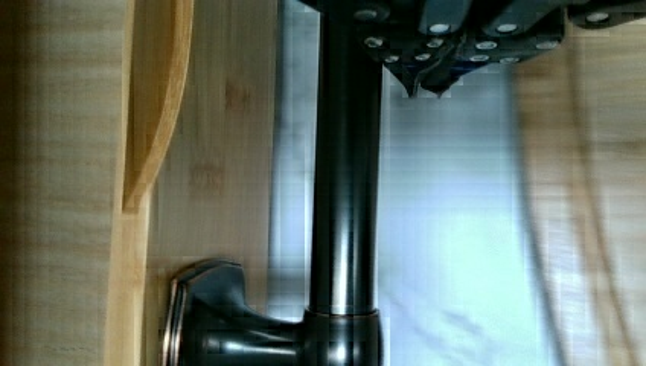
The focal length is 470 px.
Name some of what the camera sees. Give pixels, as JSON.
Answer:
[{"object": "handle", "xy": [346, 189]}]

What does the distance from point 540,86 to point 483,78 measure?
2.4cm

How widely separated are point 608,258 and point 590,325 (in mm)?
29

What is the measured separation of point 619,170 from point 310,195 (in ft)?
0.436

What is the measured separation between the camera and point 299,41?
0.233m

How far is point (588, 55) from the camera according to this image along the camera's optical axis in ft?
0.651

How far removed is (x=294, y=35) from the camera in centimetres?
23.3

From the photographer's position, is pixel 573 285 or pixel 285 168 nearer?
pixel 573 285

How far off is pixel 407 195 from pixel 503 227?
0.043m

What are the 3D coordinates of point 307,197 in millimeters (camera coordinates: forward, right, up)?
(227, -11, -9)

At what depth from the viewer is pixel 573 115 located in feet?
0.652

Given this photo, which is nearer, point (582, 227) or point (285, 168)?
point (582, 227)

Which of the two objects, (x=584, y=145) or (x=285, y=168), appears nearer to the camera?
(x=584, y=145)

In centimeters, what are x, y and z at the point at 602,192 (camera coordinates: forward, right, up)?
(19.4, 11.2, -0.6)

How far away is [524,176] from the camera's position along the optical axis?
0.203 m

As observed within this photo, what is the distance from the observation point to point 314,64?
23.1 cm

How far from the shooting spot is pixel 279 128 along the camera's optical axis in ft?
0.762

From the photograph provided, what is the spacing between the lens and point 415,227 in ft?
0.698
